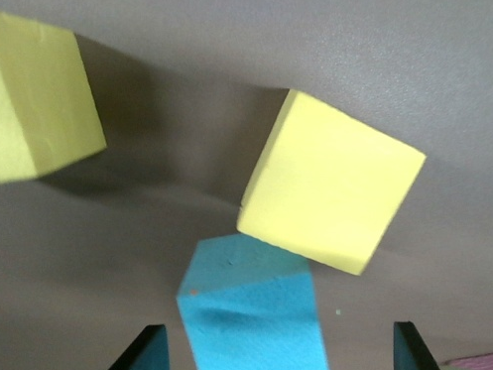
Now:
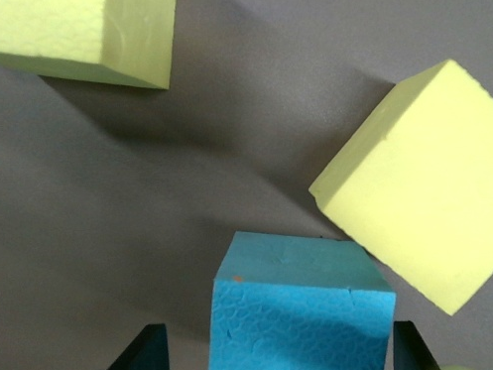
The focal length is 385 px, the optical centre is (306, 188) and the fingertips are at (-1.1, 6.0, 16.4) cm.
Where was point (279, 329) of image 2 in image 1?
[237, 318]
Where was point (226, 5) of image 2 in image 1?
[131, 63]
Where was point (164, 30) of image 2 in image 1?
[84, 106]
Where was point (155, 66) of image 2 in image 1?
[86, 139]
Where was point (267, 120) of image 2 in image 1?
[194, 145]
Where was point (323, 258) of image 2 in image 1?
[264, 251]
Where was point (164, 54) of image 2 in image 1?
[91, 123]
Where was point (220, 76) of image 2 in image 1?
[145, 121]
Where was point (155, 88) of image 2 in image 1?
[95, 153]
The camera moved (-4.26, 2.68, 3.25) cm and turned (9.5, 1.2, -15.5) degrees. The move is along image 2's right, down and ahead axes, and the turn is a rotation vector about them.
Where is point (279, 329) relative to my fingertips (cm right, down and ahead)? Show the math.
Same point in image 1: (237, 318)
Lens distortion: small
With the camera's turn undone = (237, 318) rotated by (-9.5, -1.2, 15.5) degrees = (180, 367)
Disparity in x = 180 - 279 = -99 px
Pixels from centre = 180 - 306 = -126 px
Depth = (focal length * move right - pixels from centre * move ahead) / disparity = (385 * (-4.26) - (-126) * 3.25) / (-99) = (-1640.1 - (-409.5)) / (-99) = -1230.6 / (-99) = 12.4 cm
Right of the camera = (x - centre x) * depth / focal length = (279 - 306) * 12.4 / 385 = -0.9 cm
Down from the camera = (y - centre y) * depth / focal length = (329 - 188) * 12.4 / 385 = 4.5 cm
Offset = (right, down, depth) - fingertips = (-0.9, 4.5, 12.4) - (-1.1, 6.0, 16.4) = (0.2, -1.5, -4.0) cm
Is that point where the fingertips would close? no
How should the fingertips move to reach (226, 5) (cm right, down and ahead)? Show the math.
Same point in image 1: (131, 63)
Lens distortion: small
With the camera's turn undone = (131, 63) rotated by (-9.5, -1.2, 15.5) degrees = (160, 88)
Disparity in y = 88 - 5 = 83 px
Pixels from centre = 88 - 188 = -100 px
Depth = (focal length * move down - pixels from centre * move ahead) / disparity = (385 * 2.68 - (-100) * 3.25) / 83 = (1031.8 - (-325)) / 83 = 1356.8 / 83 = 16.3 cm
Right of the camera = (x - centre x) * depth / focal length = (226 - 306) * 16.3 / 385 = -3.4 cm
Down from the camera = (y - centre y) * depth / focal length = (5 - 188) * 16.3 / 385 = -7.7 cm
Offset = (right, down, depth) - fingertips = (-3.4, -7.7, 16.3) - (-1.1, 6.0, 16.4) = (-2.3, -13.7, -0.1) cm
Is that point where the fingertips would close? no
